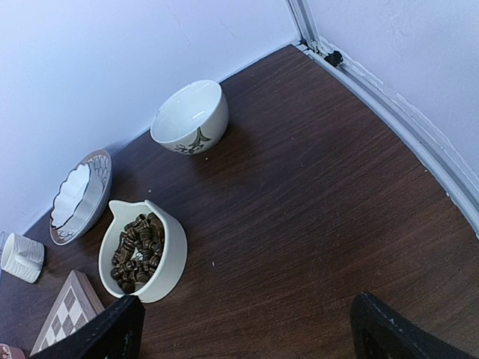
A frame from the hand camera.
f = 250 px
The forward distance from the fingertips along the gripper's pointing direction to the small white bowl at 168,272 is 0.13m.
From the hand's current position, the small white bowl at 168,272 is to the left.
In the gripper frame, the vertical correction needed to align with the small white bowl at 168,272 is 0.11m down.
